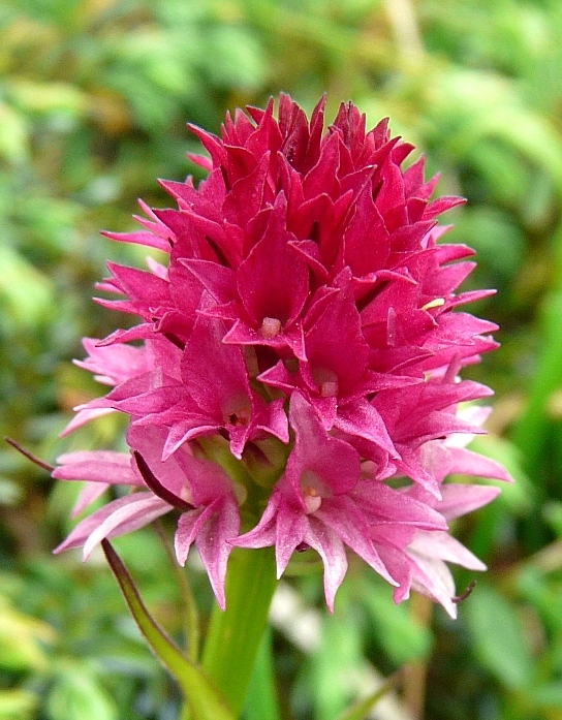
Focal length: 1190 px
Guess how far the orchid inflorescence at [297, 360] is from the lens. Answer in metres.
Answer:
0.062 metres.
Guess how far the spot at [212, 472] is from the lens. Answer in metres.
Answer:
0.062 metres.
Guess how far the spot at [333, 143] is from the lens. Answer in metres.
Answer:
0.061 metres.
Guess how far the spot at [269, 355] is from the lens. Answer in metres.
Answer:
0.062 metres.
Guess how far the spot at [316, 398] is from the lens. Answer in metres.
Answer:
0.059 metres.
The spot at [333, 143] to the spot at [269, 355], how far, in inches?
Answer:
0.4 inches.
